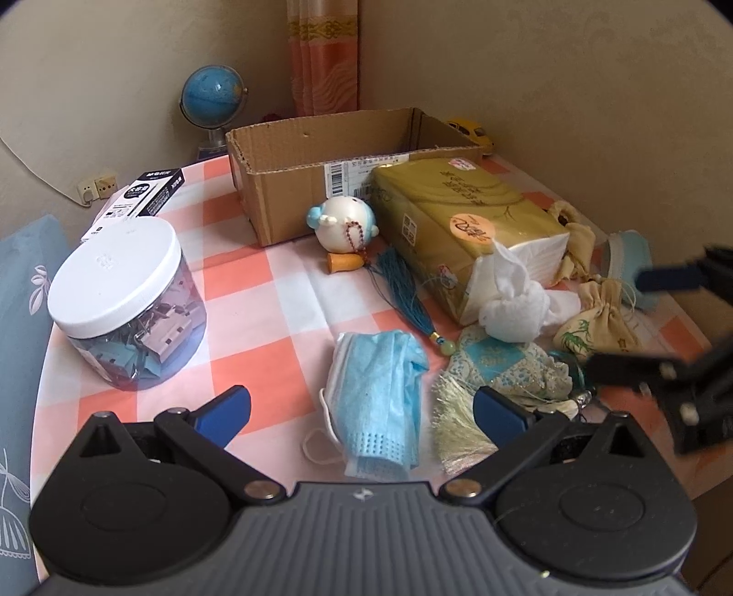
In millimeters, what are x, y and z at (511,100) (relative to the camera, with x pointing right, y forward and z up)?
(212, 391, 297)

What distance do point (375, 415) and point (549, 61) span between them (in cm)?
45.7

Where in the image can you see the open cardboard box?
(330, 156)

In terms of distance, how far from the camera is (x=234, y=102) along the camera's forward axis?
864mm

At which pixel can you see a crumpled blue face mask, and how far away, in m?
(380, 394), 0.148 m

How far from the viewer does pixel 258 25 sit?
83.2cm

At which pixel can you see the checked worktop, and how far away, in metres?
[275, 294], 0.243 metres

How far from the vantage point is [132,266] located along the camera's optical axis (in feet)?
0.538

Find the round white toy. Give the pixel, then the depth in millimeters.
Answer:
(344, 225), 238 millimeters

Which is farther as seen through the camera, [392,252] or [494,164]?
[494,164]

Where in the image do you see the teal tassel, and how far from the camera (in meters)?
(402, 289), 0.243 meters

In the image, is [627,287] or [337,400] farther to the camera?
[627,287]

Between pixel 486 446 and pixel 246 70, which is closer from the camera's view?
pixel 486 446

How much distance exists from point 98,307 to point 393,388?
160mm

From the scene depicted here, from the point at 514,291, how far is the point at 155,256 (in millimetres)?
209

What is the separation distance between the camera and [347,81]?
2.514 ft

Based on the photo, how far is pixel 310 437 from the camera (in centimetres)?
17.0

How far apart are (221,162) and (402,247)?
314 millimetres

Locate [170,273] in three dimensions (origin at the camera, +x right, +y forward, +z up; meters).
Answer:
(-0.109, 0.171, 0.019)

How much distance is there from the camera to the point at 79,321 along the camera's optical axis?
0.135 meters

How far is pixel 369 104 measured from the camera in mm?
785

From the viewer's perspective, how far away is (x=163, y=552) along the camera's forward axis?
0.037 m
